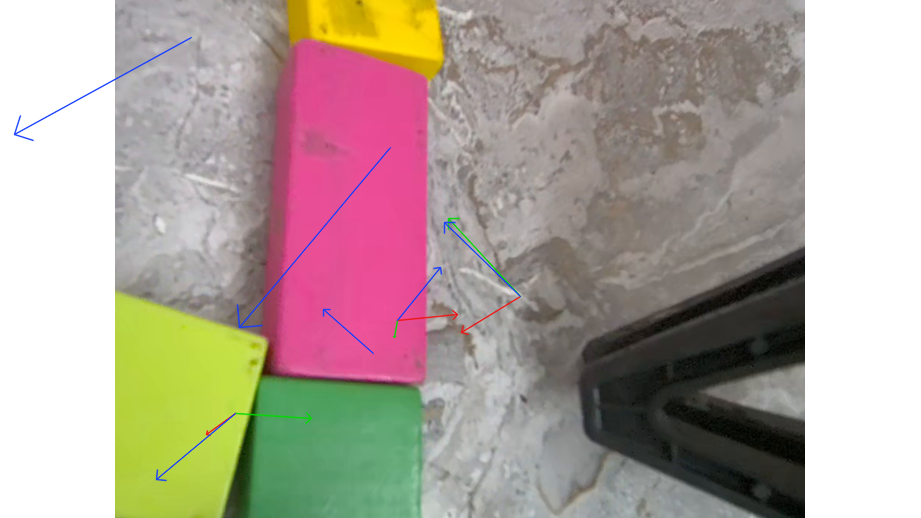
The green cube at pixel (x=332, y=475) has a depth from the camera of 0.080 metres.
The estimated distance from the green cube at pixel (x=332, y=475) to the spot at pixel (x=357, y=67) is 0.070 metres.
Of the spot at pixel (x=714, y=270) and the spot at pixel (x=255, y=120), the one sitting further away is the spot at pixel (x=714, y=270).
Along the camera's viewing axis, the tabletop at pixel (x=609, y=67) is 0.166 metres out.
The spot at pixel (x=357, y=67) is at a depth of 0.101 metres.
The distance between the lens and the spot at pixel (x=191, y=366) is 0.072 metres.
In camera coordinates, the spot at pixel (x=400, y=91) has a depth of 0.105 metres.
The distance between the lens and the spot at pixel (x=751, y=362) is 0.102 metres.
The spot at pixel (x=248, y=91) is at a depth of 0.103 metres.
